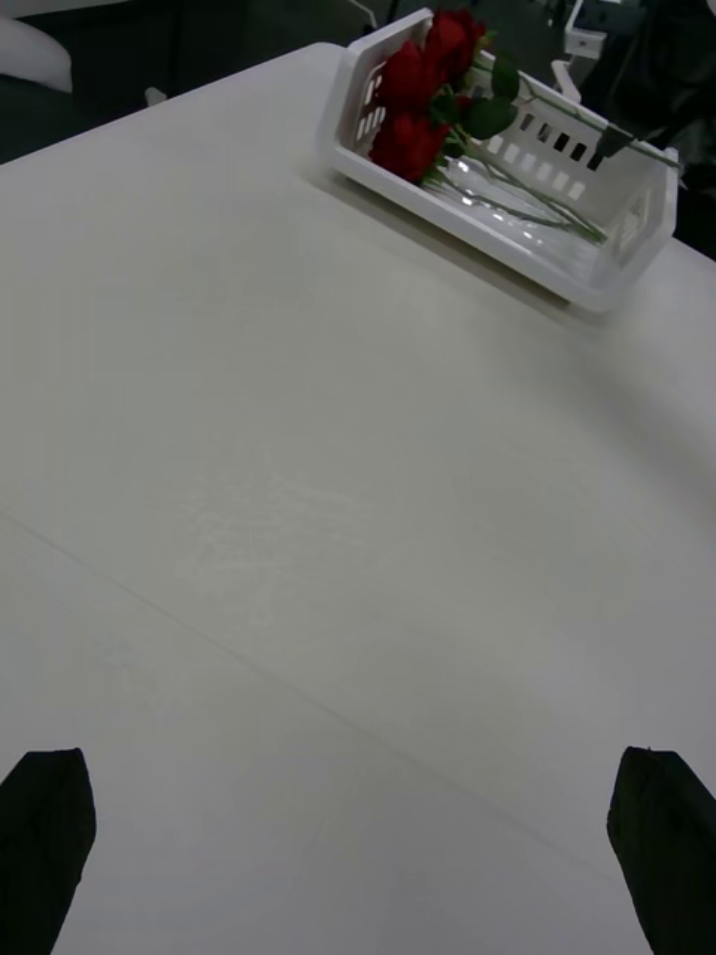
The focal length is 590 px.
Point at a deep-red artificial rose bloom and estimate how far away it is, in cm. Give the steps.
Pixel: (409, 146)
Edges: (381, 129), (435, 156)
Span in pixels = √((435 − 381)² + (156 − 129)²) = 60 px
Physical span ≈ 6.8 cm
Distance = focal length × physical span ÷ span in pixels = 590 × 6.8 ÷ 60 = 66.9 cm
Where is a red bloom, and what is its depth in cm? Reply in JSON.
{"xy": [451, 45], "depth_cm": 61.6}
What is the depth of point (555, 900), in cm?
29.8
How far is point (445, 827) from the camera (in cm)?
30.1
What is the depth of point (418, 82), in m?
0.609
